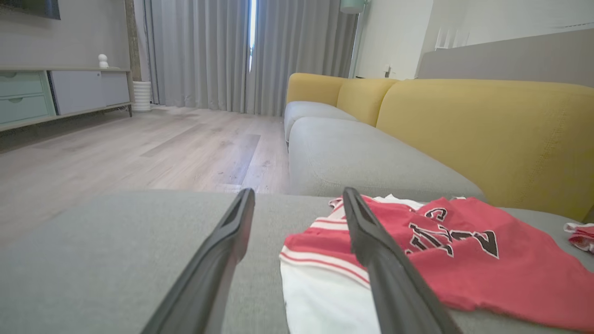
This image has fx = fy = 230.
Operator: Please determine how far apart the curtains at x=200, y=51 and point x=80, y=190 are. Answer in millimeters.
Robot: approximately 2899 mm
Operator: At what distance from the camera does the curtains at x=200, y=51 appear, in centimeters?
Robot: approximately 319.5 cm
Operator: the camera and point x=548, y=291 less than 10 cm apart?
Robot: no
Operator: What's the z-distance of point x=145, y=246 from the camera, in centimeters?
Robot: approximately 26.5 cm
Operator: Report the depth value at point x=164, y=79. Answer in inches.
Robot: approximately 129.2 in
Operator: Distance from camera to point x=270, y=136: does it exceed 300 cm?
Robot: no
